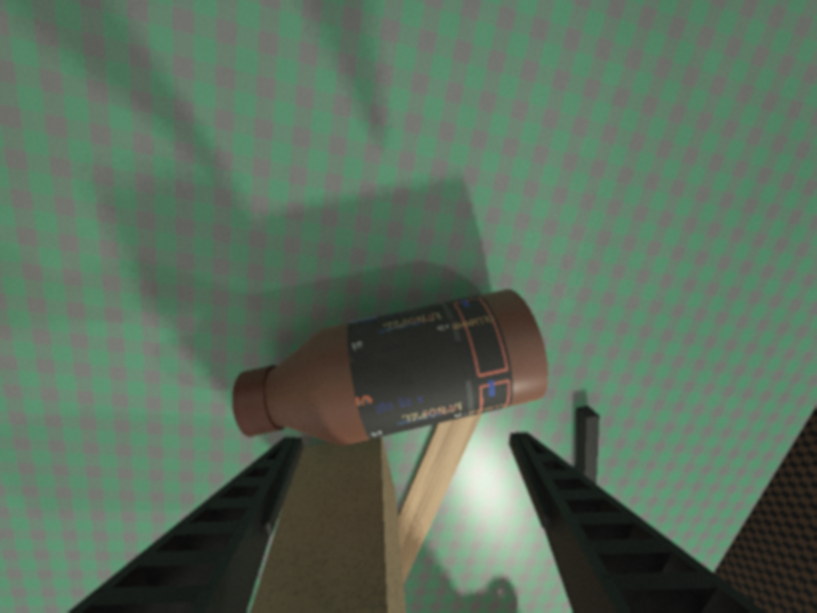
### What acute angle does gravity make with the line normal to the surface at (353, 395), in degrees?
roughly 17°

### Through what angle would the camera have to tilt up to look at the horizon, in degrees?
roughly 72°

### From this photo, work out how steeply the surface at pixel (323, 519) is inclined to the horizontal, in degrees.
roughly 90°

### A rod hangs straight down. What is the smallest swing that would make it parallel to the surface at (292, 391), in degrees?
roughly 49°

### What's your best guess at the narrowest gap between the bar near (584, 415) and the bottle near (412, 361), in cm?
roughly 6.4 centimetres

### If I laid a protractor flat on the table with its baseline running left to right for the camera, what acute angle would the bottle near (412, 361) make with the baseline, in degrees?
roughly 11°

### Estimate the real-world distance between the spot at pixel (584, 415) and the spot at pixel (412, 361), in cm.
roughly 13.6 centimetres

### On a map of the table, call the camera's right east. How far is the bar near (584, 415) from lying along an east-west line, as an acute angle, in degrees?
roughly 81°

